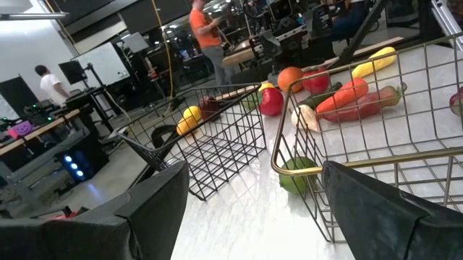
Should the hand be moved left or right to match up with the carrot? Right
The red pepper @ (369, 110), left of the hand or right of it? Right
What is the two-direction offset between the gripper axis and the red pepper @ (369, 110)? Right 226 mm, then down 49 mm
